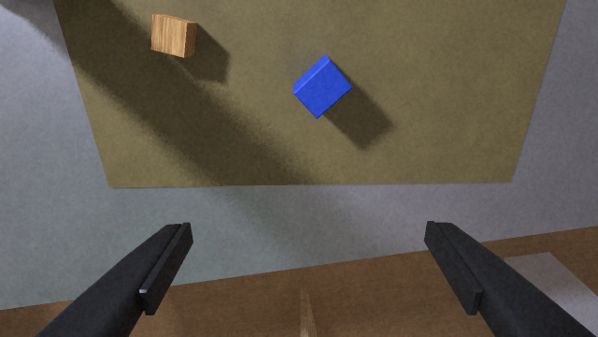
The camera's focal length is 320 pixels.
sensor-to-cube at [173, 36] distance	290 mm
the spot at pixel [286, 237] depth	427 mm
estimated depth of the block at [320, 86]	289 mm
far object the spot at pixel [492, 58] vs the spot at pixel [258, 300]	the spot at pixel [258, 300]
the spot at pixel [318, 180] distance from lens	388 mm
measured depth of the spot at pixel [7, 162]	380 mm
